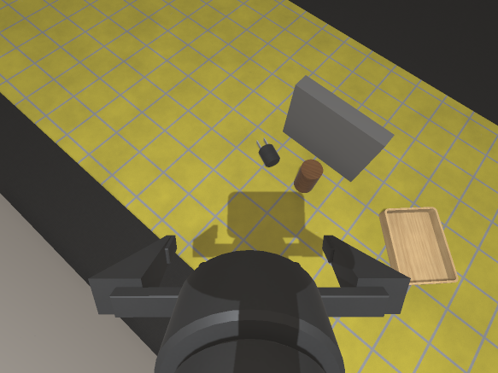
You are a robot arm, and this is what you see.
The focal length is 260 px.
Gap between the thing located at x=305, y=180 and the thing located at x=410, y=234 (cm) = 11
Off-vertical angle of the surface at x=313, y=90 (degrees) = 89
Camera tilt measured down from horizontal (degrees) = 66
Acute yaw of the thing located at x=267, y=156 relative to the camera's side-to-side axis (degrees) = 65
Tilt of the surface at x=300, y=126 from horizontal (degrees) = 90
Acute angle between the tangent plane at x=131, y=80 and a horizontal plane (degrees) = 0
